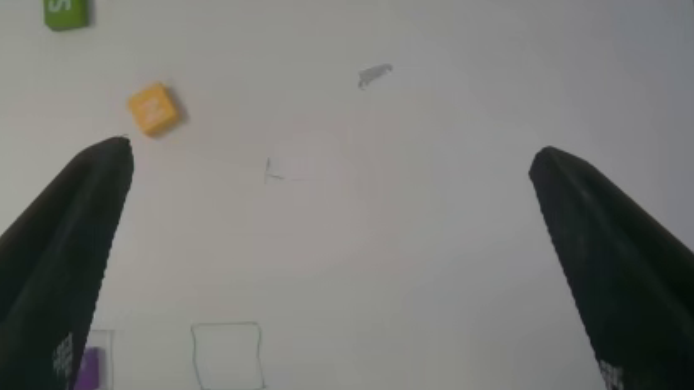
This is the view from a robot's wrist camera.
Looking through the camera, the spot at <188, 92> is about 407 mm away.
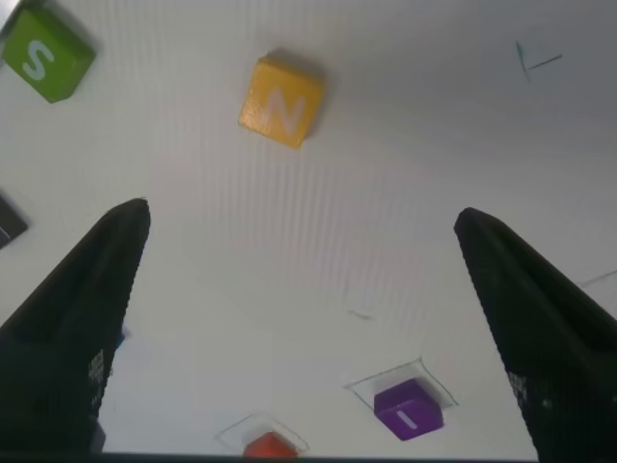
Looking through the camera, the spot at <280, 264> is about 232 mm away.
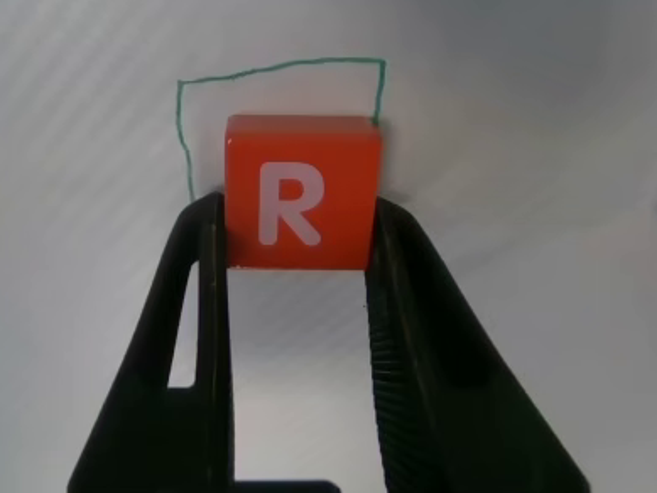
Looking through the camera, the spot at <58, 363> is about 145 mm away.
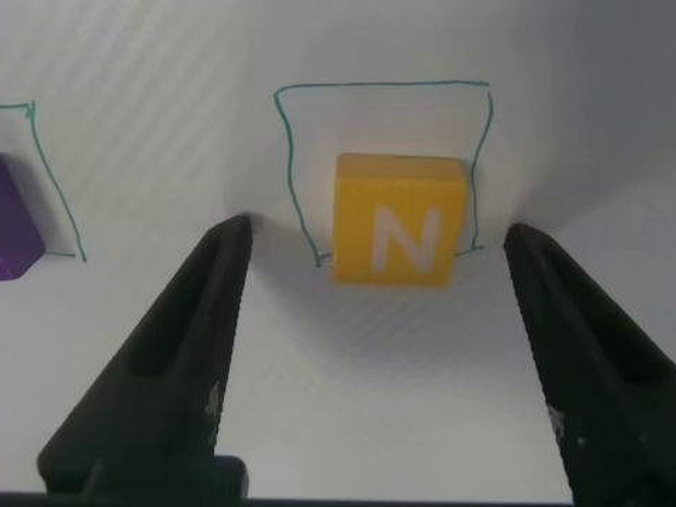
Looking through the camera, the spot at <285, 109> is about 108 mm away.
